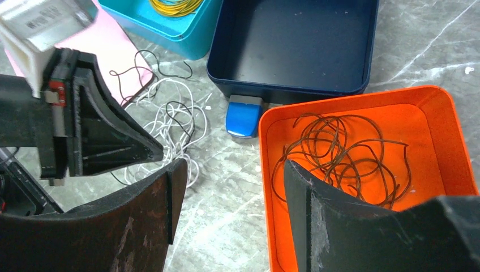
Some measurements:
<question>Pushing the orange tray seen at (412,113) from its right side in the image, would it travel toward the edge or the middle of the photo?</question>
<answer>the middle</answer>
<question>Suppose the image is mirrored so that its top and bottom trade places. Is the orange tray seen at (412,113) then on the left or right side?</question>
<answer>right</answer>
